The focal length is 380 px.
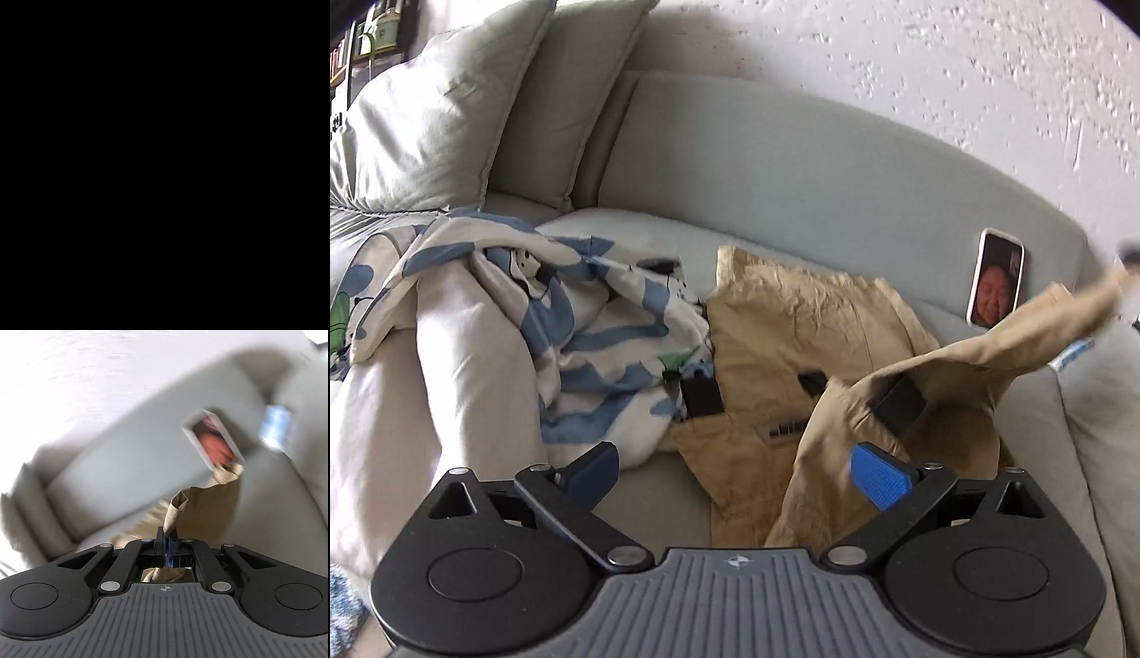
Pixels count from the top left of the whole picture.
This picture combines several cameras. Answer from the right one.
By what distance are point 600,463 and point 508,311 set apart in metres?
0.119

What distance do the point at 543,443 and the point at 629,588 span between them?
0.150 m

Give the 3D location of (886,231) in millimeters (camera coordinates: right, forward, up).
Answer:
(221, 516, 185)

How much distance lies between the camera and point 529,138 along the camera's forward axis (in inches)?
18.78

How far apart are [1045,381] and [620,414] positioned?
55.3 cm

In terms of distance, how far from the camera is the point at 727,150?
53.9 cm

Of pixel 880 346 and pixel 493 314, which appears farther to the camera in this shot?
pixel 880 346

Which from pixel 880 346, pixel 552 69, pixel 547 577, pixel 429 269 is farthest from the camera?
pixel 552 69

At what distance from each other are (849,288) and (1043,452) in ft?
0.993

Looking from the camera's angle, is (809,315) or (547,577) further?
(809,315)

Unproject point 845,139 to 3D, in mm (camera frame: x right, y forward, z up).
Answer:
(163, 497, 331)

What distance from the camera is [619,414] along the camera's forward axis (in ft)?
0.726

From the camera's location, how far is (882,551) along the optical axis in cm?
5.9

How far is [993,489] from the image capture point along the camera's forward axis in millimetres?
74

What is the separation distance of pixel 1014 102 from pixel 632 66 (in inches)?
29.84

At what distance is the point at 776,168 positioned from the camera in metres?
0.531

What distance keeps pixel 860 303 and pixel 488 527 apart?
40.1 centimetres

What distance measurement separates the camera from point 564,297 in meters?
0.215

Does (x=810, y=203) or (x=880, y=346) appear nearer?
(x=880, y=346)

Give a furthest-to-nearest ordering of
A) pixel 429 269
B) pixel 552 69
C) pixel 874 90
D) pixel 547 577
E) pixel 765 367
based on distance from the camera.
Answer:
1. pixel 874 90
2. pixel 552 69
3. pixel 765 367
4. pixel 429 269
5. pixel 547 577

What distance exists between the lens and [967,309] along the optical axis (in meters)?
0.501

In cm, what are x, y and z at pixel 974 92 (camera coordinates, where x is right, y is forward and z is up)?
(41.6, 44.8, 46.3)

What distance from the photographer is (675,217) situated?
1.927ft
